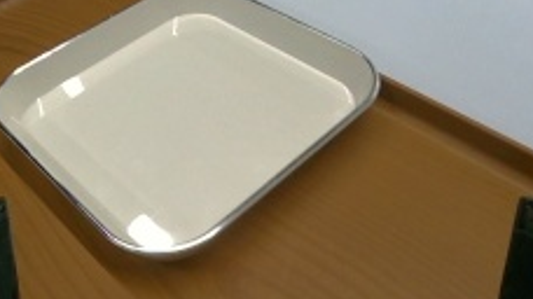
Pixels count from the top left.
Is less or more of the dish @ (169, 113) found on the photo's right half than on its left half?
Answer: less
If you ran np.flipud on the photo, which side would the dish @ (169, 113) appear on, right or left?
Answer: left
